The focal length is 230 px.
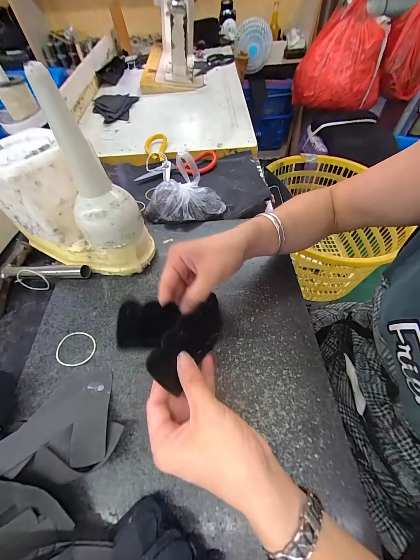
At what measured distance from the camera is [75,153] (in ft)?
0.90

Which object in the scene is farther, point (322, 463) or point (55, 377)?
point (55, 377)

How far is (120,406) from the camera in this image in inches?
11.24

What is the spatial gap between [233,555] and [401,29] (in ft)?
6.01

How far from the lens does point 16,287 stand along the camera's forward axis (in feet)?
1.36

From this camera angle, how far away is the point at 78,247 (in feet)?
1.22

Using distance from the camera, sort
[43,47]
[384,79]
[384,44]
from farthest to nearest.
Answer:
1. [43,47]
2. [384,79]
3. [384,44]

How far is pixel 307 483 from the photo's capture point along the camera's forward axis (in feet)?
0.78

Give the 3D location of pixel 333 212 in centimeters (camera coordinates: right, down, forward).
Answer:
(17.6, -9.6, 33.2)

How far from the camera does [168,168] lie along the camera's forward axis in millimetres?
579

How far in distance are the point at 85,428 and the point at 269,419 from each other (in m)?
0.21

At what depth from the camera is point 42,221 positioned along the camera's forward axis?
335 mm

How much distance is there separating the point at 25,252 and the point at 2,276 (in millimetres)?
59

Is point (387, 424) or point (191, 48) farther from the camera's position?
point (191, 48)

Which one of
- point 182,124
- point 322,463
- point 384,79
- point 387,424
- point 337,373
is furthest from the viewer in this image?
point 384,79

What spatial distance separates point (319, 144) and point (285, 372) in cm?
124.2

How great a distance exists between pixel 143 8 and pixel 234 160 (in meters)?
1.70

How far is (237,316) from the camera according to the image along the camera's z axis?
1.138 feet

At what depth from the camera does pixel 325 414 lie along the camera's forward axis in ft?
0.89

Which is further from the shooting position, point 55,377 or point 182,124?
point 182,124

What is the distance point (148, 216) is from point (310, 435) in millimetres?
460

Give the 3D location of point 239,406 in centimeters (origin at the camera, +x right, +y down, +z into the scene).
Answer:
(3.5, 15.2, 28.1)

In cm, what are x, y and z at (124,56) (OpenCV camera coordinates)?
(-39.8, -103.3, 107.8)
